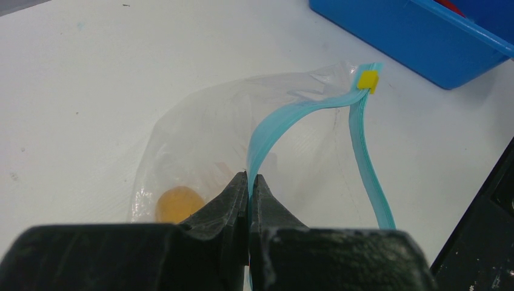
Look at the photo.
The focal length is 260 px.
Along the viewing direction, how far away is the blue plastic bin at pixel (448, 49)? 0.423 m
